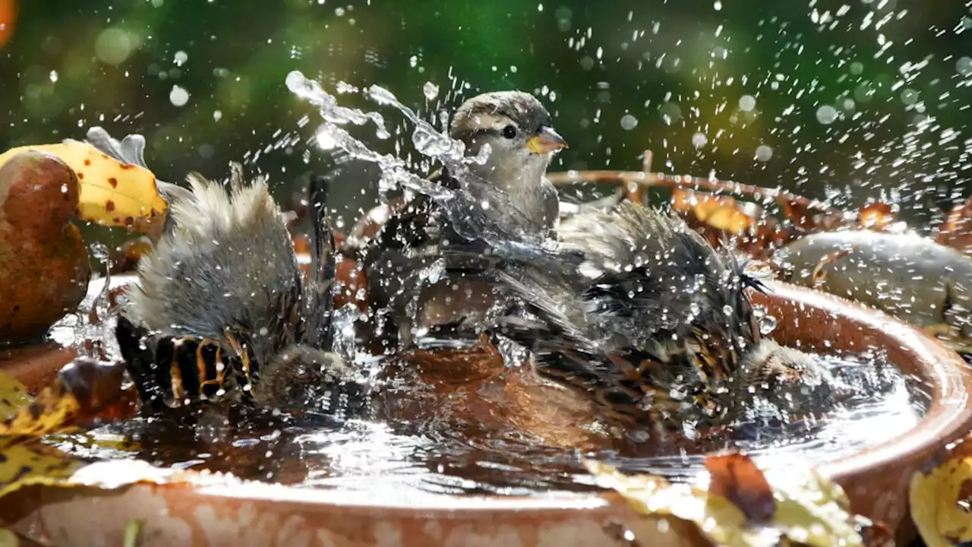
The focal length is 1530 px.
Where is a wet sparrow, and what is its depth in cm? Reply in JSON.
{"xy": [487, 194], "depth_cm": 57.4}
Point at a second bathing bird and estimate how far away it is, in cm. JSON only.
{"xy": [653, 327], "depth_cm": 40.0}
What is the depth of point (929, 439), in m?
0.35
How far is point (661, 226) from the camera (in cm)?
41.0
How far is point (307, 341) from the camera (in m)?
0.44
